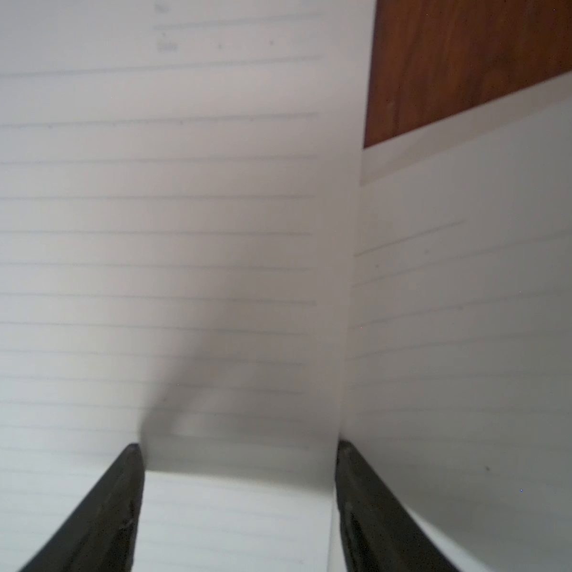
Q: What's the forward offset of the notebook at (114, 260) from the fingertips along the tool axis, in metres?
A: 0.013 metres
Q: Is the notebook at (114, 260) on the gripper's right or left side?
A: Left
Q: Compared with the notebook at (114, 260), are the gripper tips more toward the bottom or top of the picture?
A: Bottom
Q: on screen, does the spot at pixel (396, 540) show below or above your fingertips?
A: Below
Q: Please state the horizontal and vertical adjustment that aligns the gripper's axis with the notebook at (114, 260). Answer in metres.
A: Left: 0.034 metres; up: 0.056 metres
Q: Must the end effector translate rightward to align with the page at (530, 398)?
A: Yes
